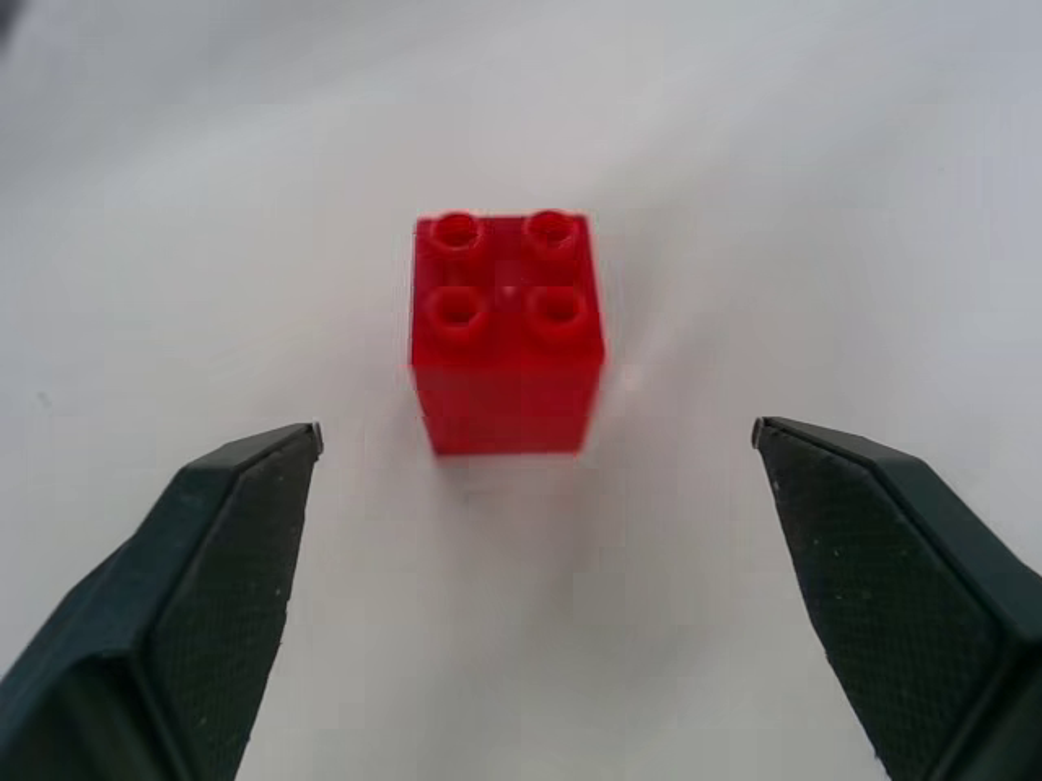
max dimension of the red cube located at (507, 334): 5cm
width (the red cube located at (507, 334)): 3cm
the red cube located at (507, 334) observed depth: 11cm
